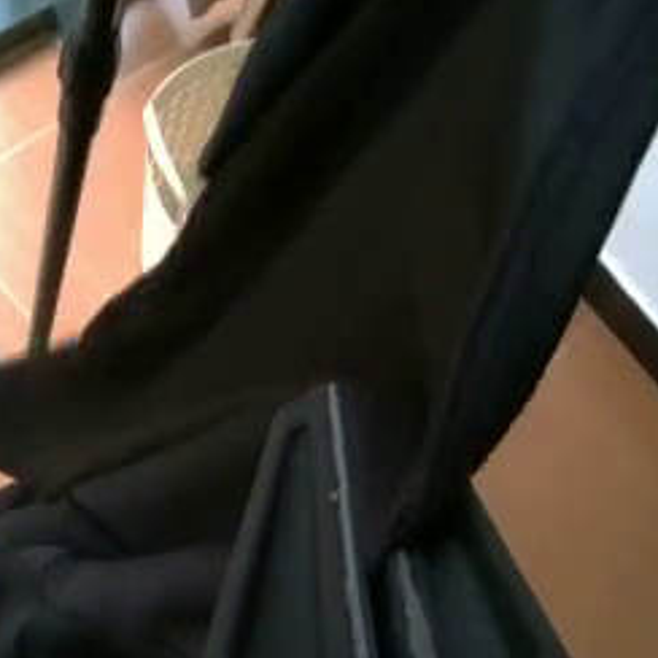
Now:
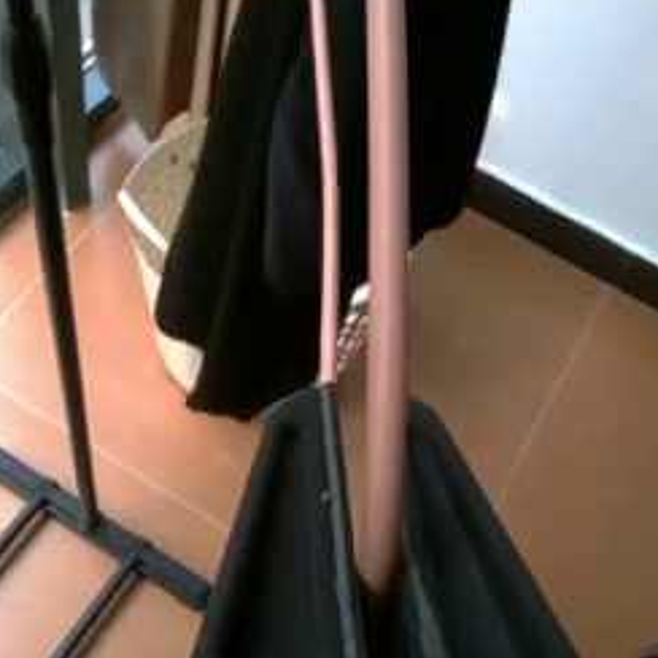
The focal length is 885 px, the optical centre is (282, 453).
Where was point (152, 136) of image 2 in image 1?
[197, 11]
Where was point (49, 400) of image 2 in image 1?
[21, 280]
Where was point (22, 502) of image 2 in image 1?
out of view
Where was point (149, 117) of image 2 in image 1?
out of view
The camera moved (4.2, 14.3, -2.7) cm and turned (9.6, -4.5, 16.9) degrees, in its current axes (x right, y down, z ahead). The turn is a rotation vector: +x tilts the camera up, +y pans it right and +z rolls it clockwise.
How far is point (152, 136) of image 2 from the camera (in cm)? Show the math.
Same point in image 1: (197, 11)
Lens distortion: small
Corrected for the turn = (197, 11) rotated by (-9.6, 4.5, -16.9) degrees = (174, 215)
Parallax in y = 215 - 136 = 79 px
Pixels from centre = 215 - 453 = -238 px
Depth = (focal length * move down - pixels from centre * move ahead) / parallax = (885 * 14.3 - (-238) * (-2.7)) / 79 = (12655.5 - 642.6) / 79 = 12012.9 / 79 = 152.1 cm
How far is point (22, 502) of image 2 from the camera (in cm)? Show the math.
Same point in image 1: out of view, so can't triangulate
Depth: about 124.5 cm
